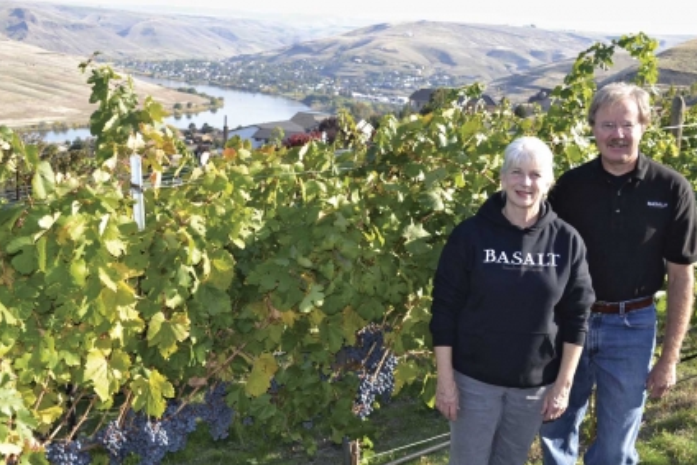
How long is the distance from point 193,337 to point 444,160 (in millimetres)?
1419

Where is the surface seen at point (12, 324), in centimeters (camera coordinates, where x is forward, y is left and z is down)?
(259, 116, 32)

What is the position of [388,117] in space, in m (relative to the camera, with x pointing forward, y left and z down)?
(3.44, -0.18, -0.52)

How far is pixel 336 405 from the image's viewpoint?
3510 mm

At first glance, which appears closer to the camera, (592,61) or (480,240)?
(480,240)

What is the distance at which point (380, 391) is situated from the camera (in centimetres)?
363

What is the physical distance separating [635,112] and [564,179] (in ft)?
1.34

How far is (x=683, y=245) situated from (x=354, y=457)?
6.78 feet

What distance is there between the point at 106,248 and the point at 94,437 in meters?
1.04

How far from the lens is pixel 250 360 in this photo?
3.24 metres

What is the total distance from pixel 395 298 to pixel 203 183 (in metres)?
1.00

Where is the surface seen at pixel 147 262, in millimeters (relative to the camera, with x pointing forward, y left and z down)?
(2694, 721, 106)

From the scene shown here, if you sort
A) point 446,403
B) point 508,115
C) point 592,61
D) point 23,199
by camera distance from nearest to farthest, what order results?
point 23,199 → point 446,403 → point 508,115 → point 592,61

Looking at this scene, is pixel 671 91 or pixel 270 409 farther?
pixel 671 91

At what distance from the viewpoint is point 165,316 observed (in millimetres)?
2903

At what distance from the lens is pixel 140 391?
2.88m

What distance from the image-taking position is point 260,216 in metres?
3.24

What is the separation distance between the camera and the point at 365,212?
3.30m

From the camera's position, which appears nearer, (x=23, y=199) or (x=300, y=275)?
(x=23, y=199)

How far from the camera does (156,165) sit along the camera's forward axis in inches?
117

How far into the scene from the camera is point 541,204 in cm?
305

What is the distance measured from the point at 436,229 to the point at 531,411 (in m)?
0.95

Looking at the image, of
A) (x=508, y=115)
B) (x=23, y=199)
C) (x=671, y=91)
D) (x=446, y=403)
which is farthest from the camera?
(x=671, y=91)
